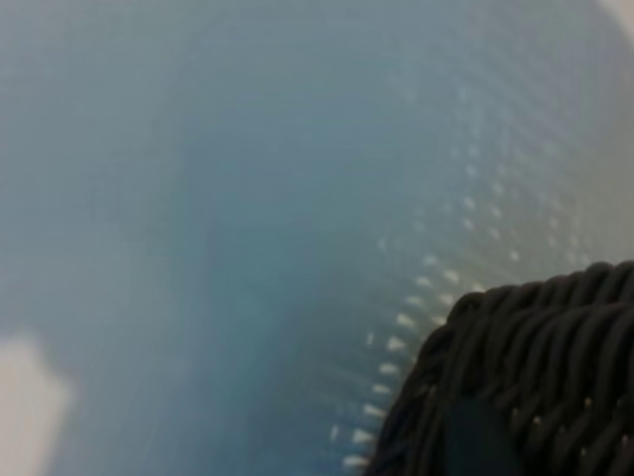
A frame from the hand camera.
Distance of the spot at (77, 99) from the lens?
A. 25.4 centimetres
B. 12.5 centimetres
B.
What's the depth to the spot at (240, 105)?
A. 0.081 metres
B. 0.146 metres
B.
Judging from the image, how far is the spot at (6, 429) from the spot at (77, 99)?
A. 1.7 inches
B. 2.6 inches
B.
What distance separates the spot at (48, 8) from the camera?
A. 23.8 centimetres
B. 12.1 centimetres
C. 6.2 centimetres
B.
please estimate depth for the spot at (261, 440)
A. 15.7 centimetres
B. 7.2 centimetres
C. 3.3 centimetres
A.
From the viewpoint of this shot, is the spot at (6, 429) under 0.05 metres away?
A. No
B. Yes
A.
